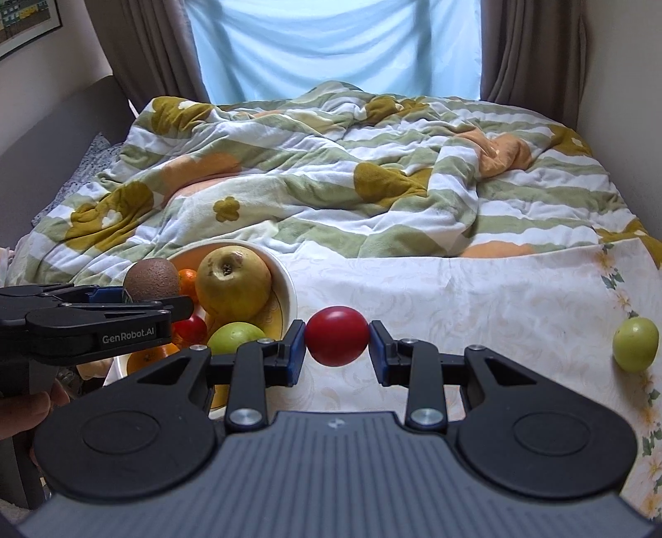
The spot at pixel x=325, y=63: how much farther than the red tomato near x=337, y=335?
About 106.9 centimetres
Report the depth value at the cream patterned tablecloth near x=476, y=298.
About 27.0 centimetres
In three-dimensional space, how far apart are the spot at pixel x=310, y=257 and the cream patterned tablecloth near x=476, y=298?
About 34.2 centimetres
need distance the spot at pixel x=114, y=66 to the red tomato near x=337, y=335
About 168.4 centimetres
